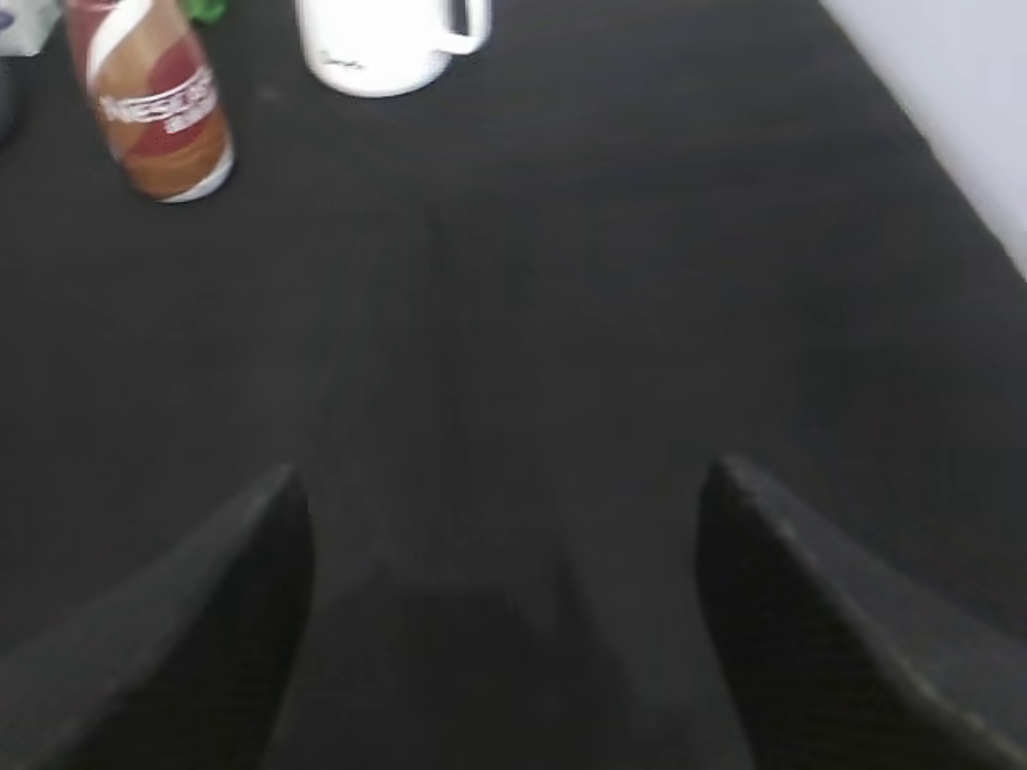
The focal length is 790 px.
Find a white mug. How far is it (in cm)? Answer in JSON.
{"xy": [365, 47], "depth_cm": 41.4}
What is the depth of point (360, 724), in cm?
25.2
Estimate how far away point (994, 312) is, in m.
0.346
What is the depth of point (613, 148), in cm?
41.6
